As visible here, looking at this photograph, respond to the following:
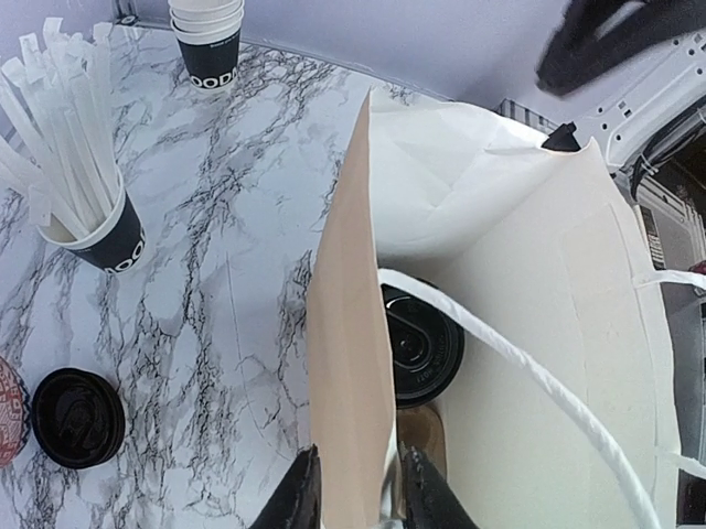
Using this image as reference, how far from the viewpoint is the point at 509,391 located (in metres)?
0.22

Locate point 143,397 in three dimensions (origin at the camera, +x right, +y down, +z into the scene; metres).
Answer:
(-0.206, 0.120, 0.301)

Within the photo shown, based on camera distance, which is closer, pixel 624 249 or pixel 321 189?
pixel 624 249

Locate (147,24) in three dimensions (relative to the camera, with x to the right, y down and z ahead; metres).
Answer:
(-0.381, -0.443, 0.490)

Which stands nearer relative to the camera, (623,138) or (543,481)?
(543,481)

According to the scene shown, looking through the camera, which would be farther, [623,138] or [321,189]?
[321,189]

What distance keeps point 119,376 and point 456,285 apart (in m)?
0.32

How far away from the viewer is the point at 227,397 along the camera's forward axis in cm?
32.0

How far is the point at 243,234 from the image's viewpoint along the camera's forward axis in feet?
1.24

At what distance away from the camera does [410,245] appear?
0.26 metres

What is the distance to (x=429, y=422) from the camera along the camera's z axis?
30.5 centimetres

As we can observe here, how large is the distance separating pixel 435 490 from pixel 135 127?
1.656ft

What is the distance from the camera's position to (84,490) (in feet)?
0.83

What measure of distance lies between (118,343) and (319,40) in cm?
53.3

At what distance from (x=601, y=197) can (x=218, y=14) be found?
400 mm

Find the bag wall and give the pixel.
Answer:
(351, 364)

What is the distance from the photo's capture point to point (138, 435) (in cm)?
28.7

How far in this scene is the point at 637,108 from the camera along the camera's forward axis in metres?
0.26
